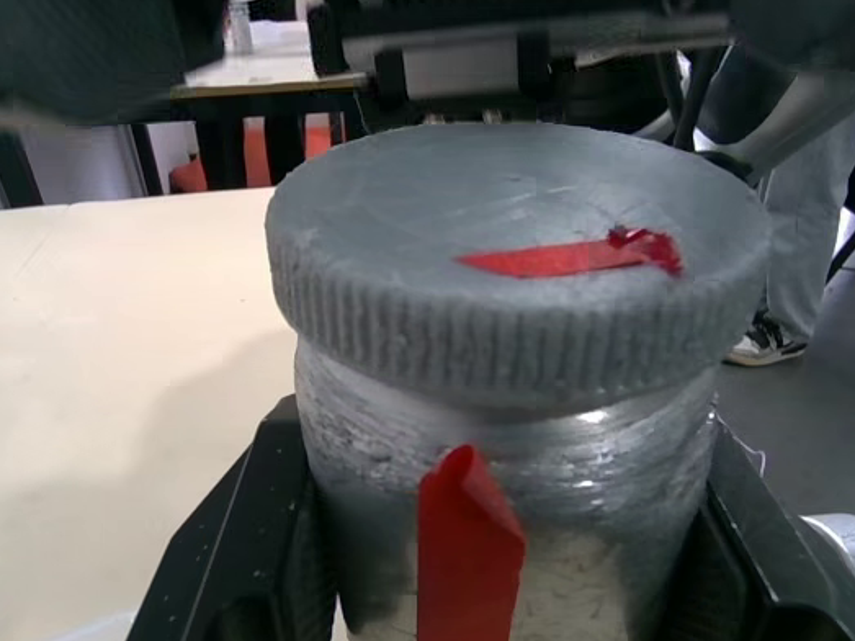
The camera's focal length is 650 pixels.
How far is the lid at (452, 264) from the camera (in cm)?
5.9
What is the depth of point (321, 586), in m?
0.073
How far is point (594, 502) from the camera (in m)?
0.058
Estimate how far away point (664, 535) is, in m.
0.063
